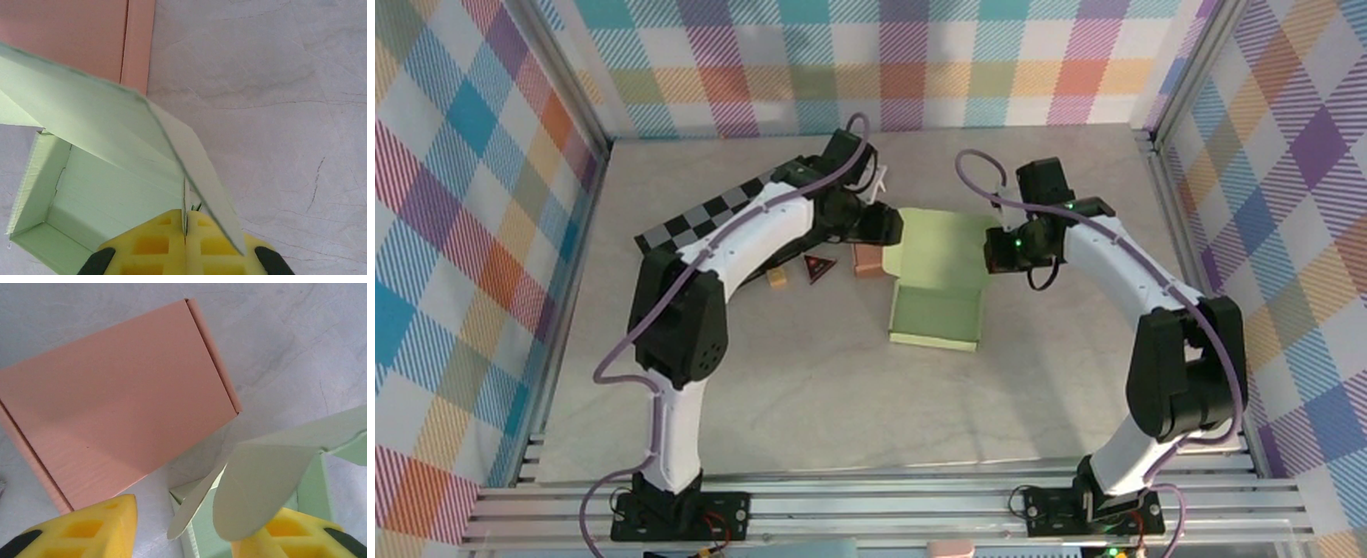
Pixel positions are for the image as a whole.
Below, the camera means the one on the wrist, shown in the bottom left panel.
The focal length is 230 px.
### The closed pink box seen at <114, 392>: nearer than 20 cm to the end effector's fingertips? True or false?
true

